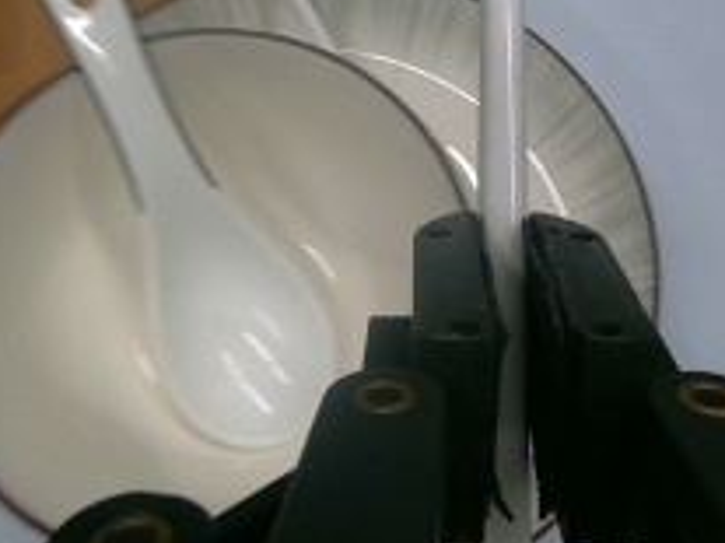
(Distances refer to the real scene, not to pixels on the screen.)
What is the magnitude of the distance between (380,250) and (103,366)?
0.077 metres

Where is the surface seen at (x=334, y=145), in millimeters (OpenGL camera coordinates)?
(-7, 33, -201)

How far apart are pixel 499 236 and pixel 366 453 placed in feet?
0.143

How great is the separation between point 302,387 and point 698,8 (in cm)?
19.5

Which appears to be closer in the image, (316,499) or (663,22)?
(316,499)

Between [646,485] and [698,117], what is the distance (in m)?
0.217

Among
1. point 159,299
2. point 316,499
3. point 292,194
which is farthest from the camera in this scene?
point 292,194

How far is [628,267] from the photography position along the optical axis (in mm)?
214

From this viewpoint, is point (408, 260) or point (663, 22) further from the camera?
point (663, 22)

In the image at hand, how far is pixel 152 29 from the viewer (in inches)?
8.80

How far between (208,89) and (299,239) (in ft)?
0.166

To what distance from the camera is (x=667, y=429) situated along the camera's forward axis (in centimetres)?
6.3

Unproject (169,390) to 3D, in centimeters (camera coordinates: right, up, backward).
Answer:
(-4.8, -3.0, -19.9)

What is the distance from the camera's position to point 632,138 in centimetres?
25.0

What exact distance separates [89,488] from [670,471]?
0.146 meters

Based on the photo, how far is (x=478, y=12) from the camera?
0.227m

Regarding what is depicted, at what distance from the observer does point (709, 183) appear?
0.248 metres

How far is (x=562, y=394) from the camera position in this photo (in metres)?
0.076

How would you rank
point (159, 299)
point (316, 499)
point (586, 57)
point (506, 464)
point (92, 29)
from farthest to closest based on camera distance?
point (586, 57), point (159, 299), point (92, 29), point (506, 464), point (316, 499)

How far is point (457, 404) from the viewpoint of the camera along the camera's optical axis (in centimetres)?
7.6

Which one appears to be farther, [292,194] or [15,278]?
[292,194]

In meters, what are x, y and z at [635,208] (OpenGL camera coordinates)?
(0.080, 0.018, -0.215)

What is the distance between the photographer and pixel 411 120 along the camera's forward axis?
17.0 centimetres
